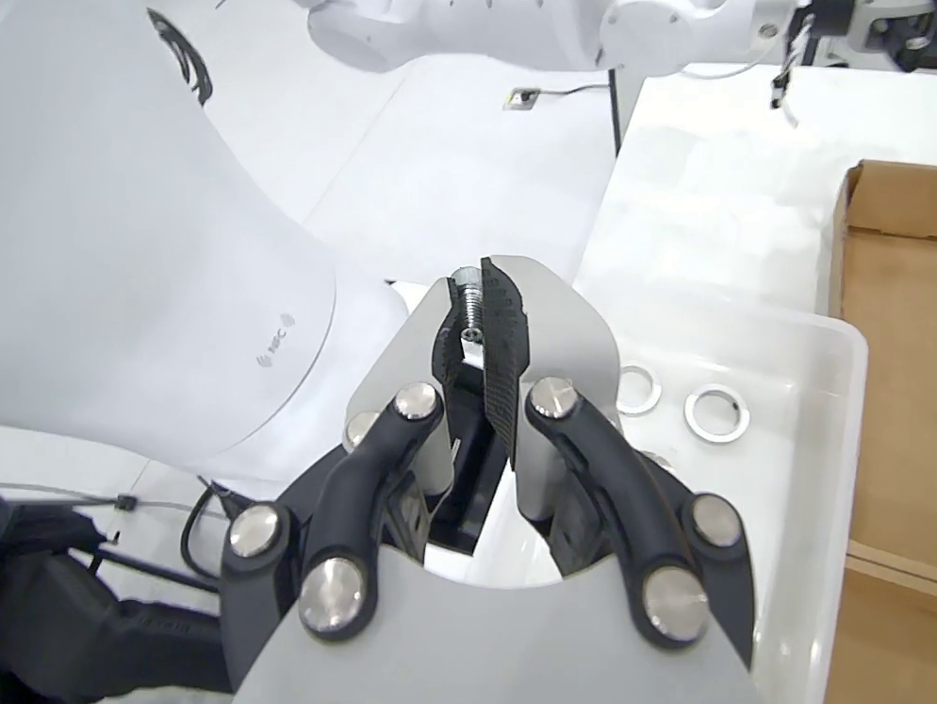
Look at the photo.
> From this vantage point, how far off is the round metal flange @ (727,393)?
37.2 centimetres
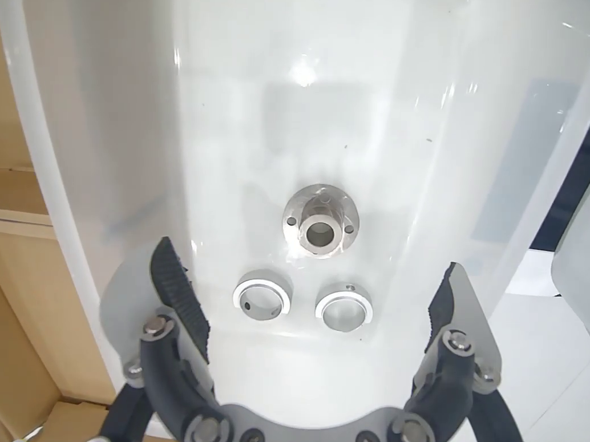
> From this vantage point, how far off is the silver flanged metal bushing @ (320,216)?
18.0 centimetres
